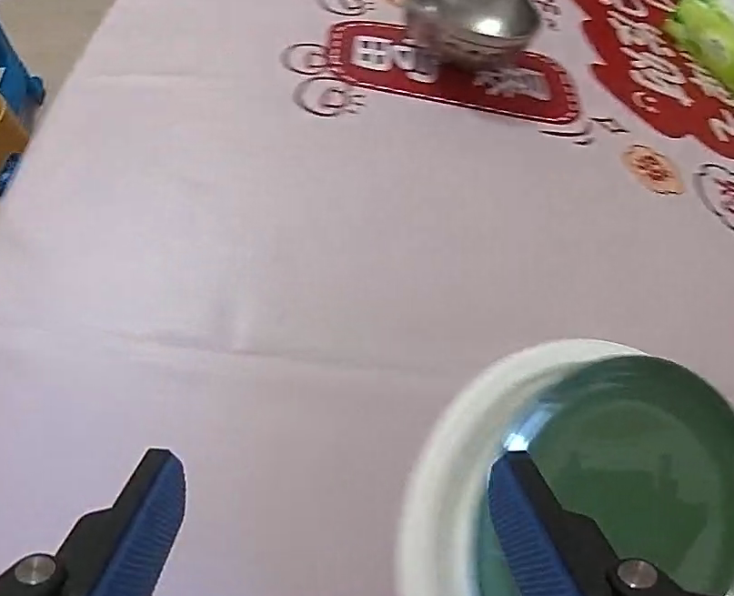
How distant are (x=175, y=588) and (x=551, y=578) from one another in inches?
8.07

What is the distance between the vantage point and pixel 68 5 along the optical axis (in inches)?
58.63

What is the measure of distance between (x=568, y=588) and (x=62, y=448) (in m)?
0.250

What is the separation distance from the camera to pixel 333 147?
35.7 cm

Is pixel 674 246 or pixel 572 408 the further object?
pixel 674 246

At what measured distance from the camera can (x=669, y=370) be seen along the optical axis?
265 mm

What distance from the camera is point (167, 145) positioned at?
337mm

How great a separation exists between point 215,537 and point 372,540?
0.245 ft

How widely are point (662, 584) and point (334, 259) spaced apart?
26.4 centimetres

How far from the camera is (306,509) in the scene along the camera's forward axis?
25.2cm

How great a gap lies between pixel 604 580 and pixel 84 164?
0.355 m

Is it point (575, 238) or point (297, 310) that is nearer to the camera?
point (297, 310)

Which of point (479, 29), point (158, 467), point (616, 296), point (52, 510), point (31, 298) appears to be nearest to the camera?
point (158, 467)

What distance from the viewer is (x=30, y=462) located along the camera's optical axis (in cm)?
23.4

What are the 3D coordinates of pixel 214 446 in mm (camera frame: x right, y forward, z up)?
(-74, 258, -72)

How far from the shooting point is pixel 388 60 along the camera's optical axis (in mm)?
410

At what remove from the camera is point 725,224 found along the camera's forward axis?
40.2cm

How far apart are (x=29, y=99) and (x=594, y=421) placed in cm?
155.1

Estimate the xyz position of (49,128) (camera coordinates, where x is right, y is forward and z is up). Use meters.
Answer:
(-0.218, 0.331, 0.120)

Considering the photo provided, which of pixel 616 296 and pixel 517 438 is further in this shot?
pixel 616 296

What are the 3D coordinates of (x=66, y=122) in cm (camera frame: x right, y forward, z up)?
(-20.6, 33.5, 12.5)

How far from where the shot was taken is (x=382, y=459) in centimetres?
26.9

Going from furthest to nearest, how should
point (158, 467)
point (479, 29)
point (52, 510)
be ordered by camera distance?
point (479, 29), point (52, 510), point (158, 467)
